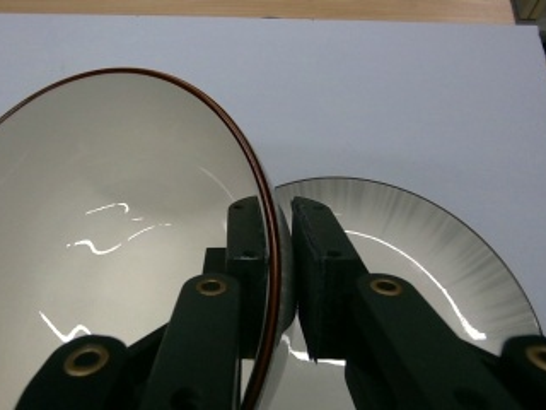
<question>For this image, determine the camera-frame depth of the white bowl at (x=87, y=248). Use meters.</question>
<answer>0.161</answer>
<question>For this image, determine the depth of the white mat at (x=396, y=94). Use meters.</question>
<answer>0.311</answer>
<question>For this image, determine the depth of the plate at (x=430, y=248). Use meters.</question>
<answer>0.222</answer>
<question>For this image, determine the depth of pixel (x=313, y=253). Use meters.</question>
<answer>0.079</answer>
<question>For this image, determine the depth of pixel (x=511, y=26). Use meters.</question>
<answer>0.350</answer>
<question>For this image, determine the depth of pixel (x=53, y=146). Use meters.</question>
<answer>0.144</answer>
